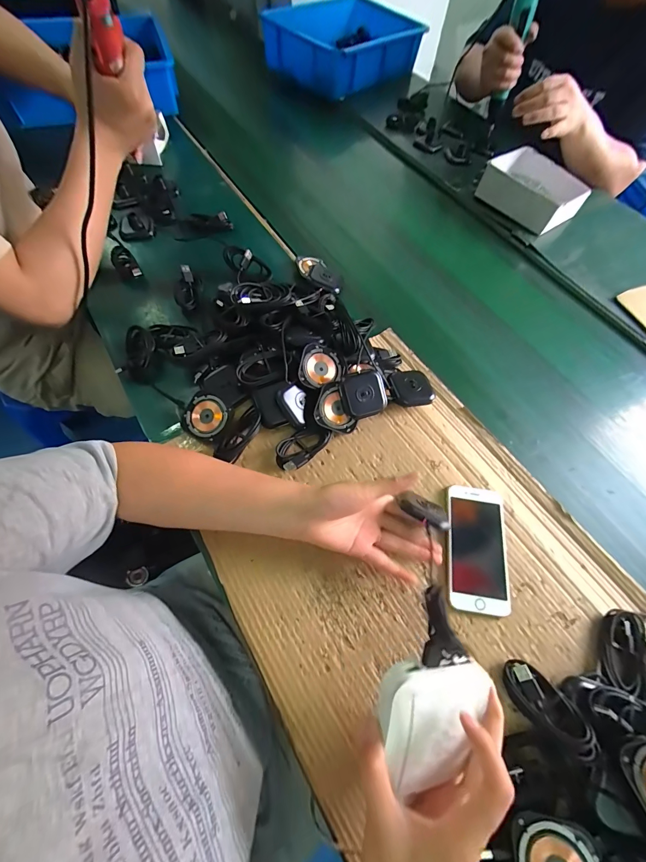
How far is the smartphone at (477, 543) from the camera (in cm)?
38.3
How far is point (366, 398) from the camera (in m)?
0.428
